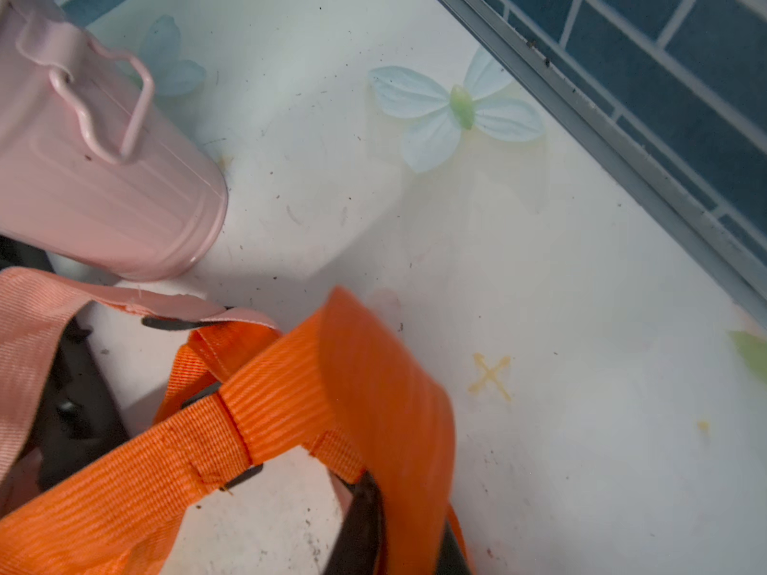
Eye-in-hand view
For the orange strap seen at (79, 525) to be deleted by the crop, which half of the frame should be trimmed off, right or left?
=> left
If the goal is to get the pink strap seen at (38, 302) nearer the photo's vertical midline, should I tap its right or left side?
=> left
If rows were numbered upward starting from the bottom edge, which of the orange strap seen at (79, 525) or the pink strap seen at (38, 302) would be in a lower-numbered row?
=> the orange strap
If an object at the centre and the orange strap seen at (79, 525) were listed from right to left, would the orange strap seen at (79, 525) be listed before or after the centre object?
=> after
